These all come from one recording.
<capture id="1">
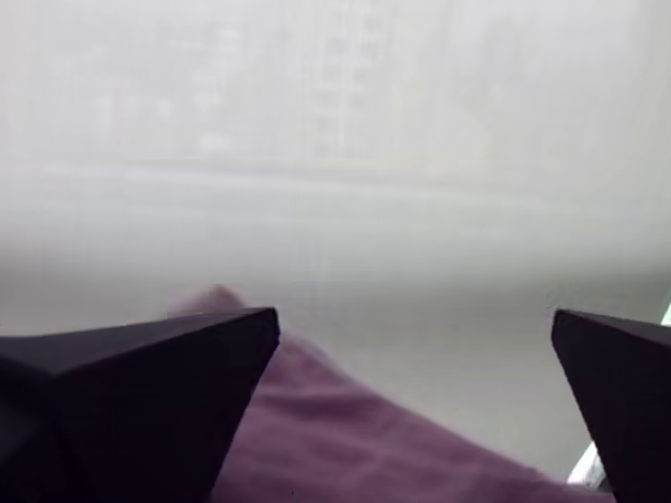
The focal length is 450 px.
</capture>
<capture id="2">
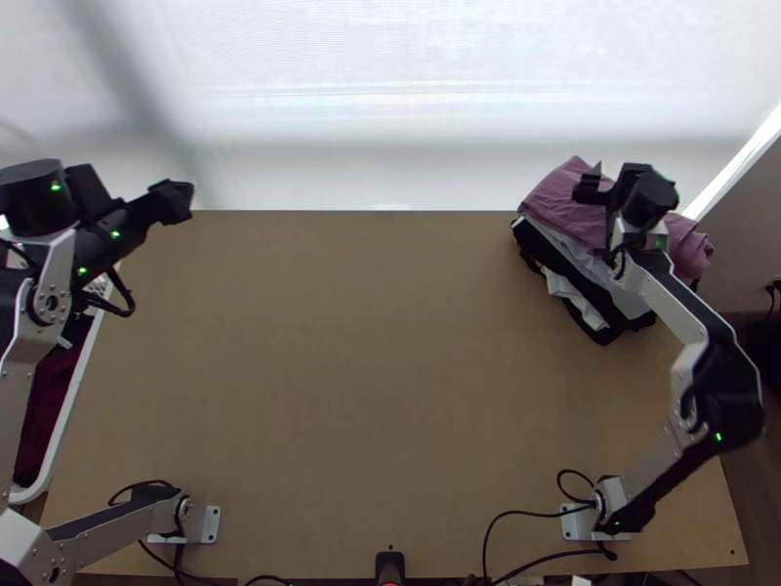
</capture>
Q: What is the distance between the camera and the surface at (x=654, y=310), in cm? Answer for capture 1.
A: 44.8 centimetres, roughly.
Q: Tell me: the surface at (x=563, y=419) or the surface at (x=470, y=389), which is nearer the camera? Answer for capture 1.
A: That's the surface at (x=470, y=389).
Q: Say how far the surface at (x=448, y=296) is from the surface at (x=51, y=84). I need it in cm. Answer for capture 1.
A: 35.5 centimetres or so.
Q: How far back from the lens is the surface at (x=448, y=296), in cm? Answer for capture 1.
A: 37.5 centimetres or so.
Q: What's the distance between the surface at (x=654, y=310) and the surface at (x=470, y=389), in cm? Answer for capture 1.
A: Best guess: 26.2 centimetres.
